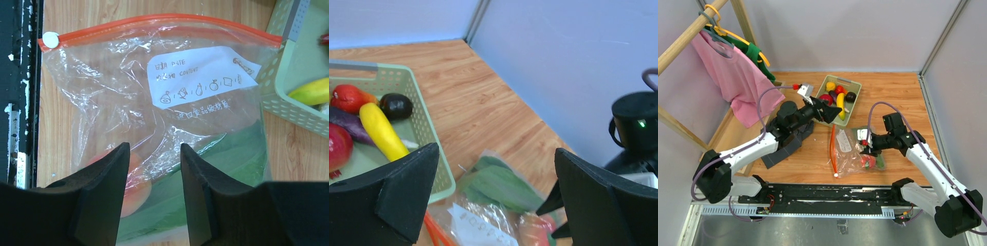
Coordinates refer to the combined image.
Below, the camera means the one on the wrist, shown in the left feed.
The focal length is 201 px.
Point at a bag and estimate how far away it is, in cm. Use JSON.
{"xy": [154, 92], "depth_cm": 18.9}
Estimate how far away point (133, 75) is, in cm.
19.0
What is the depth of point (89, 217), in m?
0.069
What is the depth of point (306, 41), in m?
0.314
